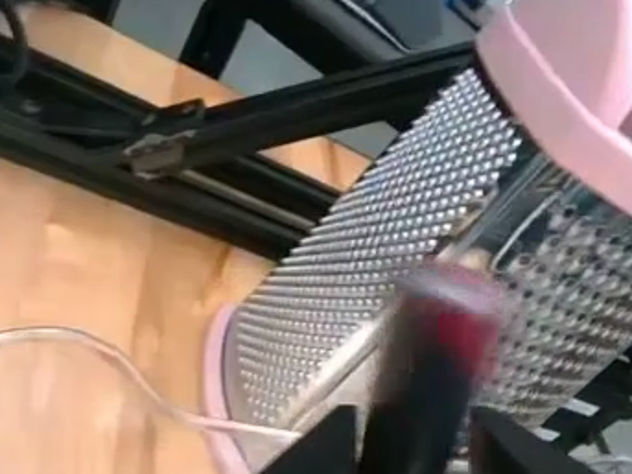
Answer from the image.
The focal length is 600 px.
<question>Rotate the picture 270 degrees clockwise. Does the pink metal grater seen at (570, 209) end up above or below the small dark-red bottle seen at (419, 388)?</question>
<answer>above</answer>
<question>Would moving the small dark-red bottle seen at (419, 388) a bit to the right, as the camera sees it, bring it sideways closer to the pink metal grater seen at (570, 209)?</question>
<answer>yes</answer>
